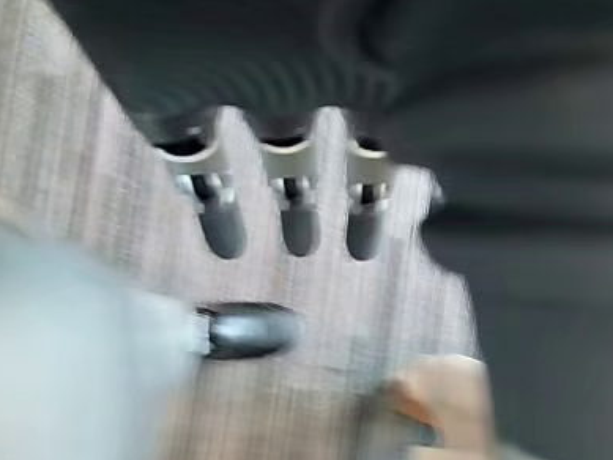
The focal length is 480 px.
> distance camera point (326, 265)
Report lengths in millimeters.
approximately 585 mm
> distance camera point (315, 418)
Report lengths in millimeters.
approximately 552 mm
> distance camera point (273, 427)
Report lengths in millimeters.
approximately 542 mm
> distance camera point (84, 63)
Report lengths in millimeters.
approximately 569 mm
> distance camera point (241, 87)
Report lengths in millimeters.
approximately 88 mm
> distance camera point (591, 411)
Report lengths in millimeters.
approximately 63 mm
